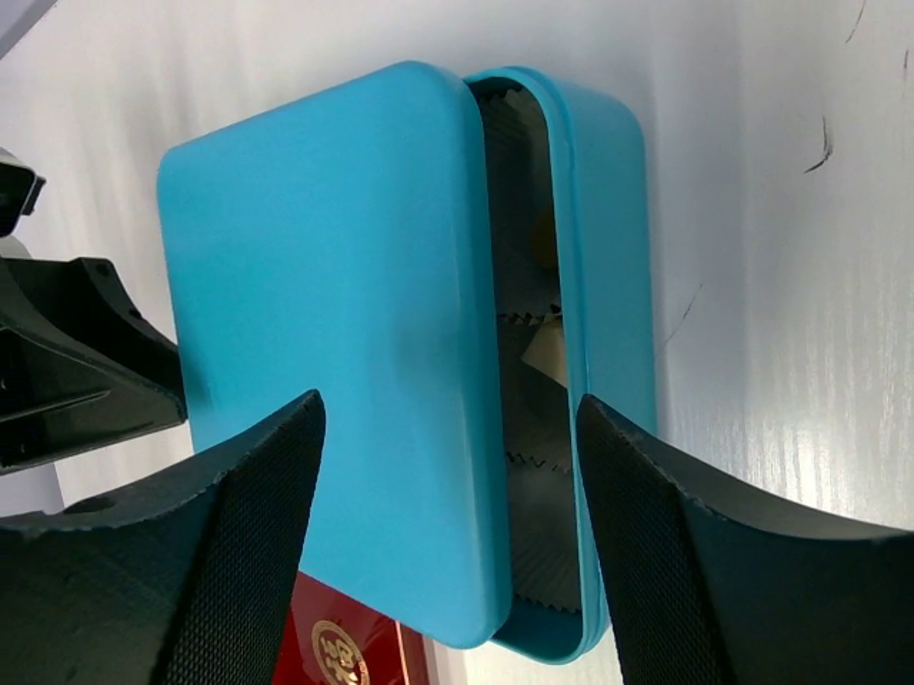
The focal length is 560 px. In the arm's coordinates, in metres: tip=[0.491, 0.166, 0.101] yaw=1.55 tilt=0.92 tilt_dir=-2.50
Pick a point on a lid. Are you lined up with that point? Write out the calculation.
Lid: at (324, 221)
Spot straight below the gripper: (479, 398)
Offset right in the image ≈ -0.061 m
Offset up in the image ≈ 0.050 m
Image right, in the arm's axes = (cos(yaw), sin(yaw)) = (cos(1.55), sin(1.55)) = (0.021, 1.000)
Image up, in the arm's axes = (-sin(yaw), cos(yaw)) = (-1.000, 0.021)
Move = offset right × image right + offset up × image up = -0.061 × (0.021, 1.000) + 0.050 × (-1.000, 0.021) = (-0.051, -0.060) m
Target = tip + move = (0.491, 0.166) + (-0.051, -0.060) = (0.440, 0.106) m
Length of the move = √((-0.051)² + (-0.060)²) = 0.079 m
Lined up (within 0.02 m)? 0.079 ≥ 0.02, so no
